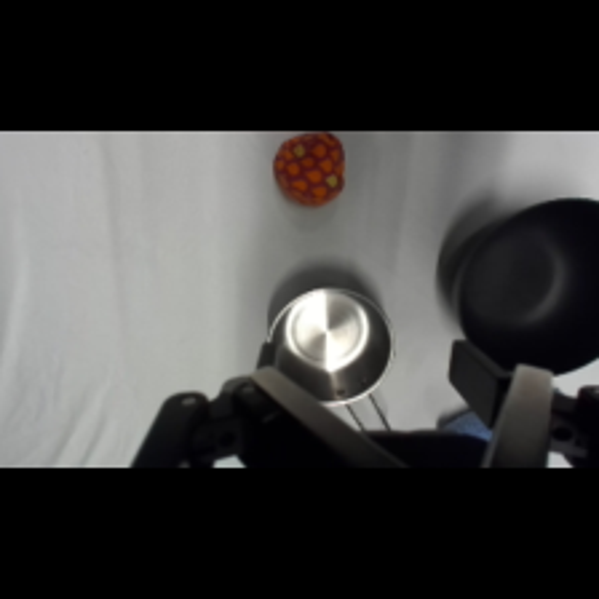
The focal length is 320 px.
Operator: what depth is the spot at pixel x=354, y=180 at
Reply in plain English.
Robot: That's 336 mm.
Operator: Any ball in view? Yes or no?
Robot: yes
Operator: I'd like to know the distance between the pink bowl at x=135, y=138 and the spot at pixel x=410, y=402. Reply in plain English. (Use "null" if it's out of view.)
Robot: null
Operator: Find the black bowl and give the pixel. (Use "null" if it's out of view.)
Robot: x=528, y=287
